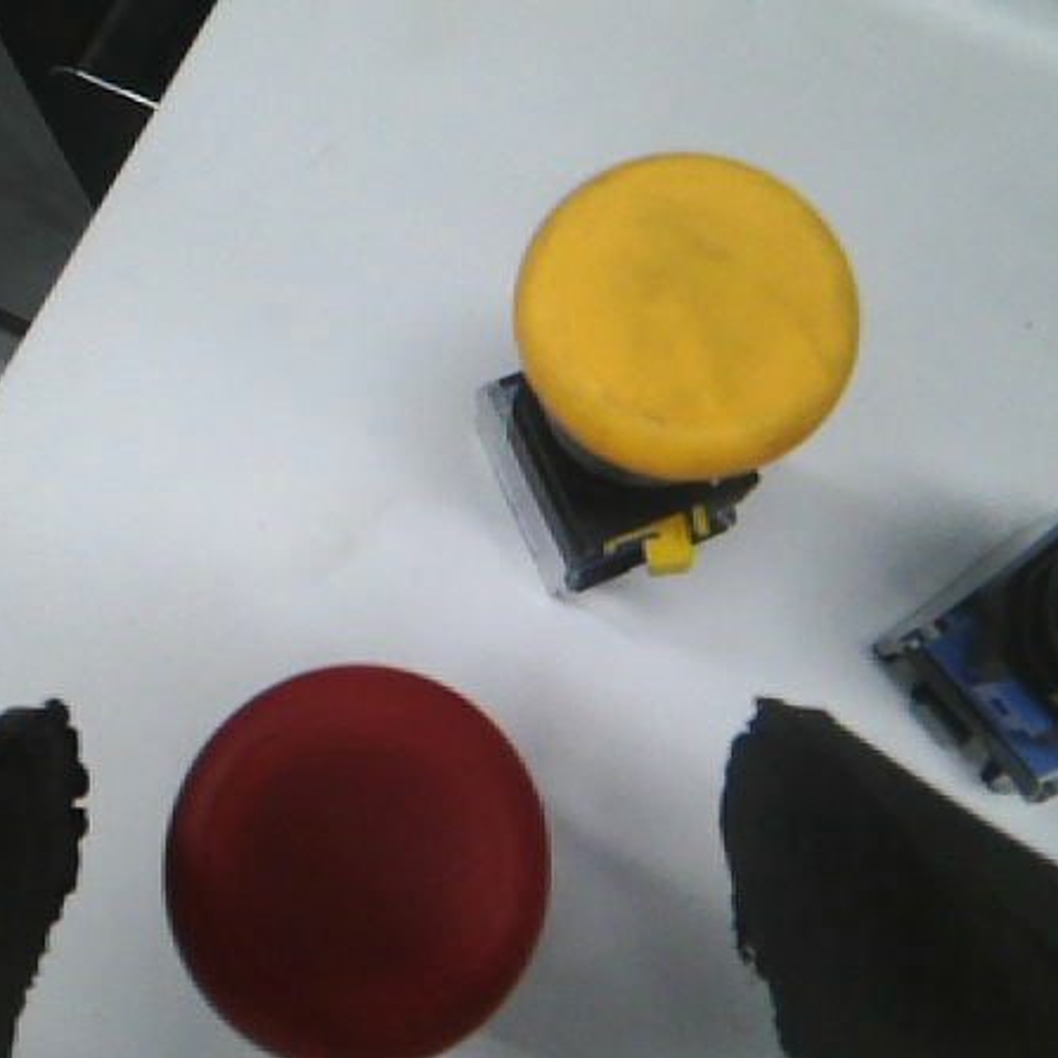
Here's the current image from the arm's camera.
If the red button at column 353, row 874 must leave the photo by the nearest side, which way does it travel, right or left?
left
If someone looks at this photo as it is, which side, left or right, should they search for the red button at column 353, row 874?
left
